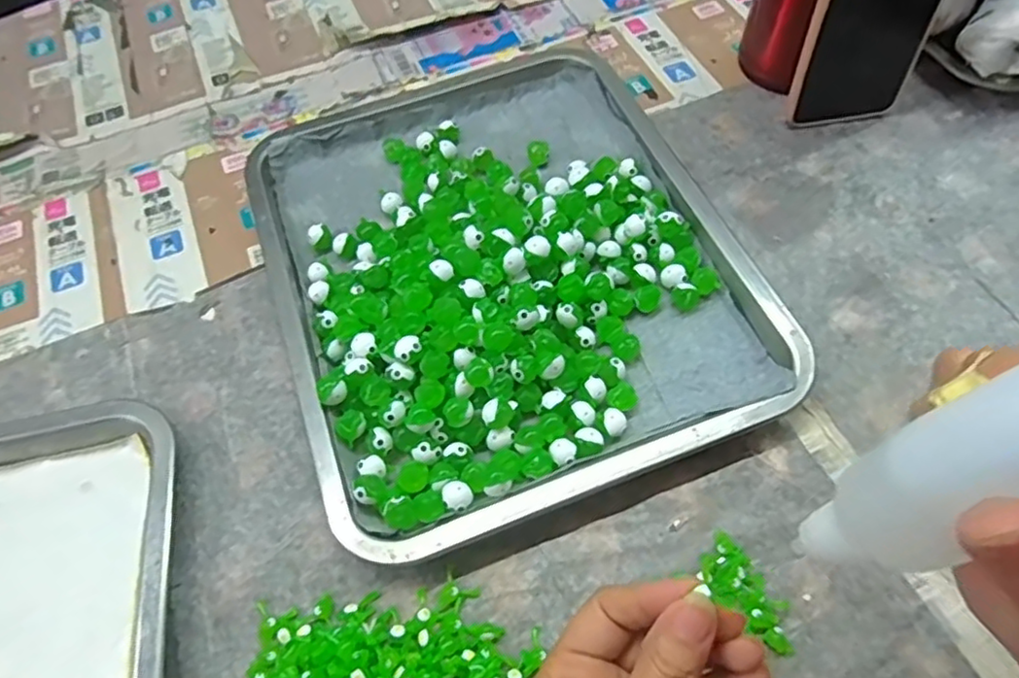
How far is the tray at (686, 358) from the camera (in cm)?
38.8
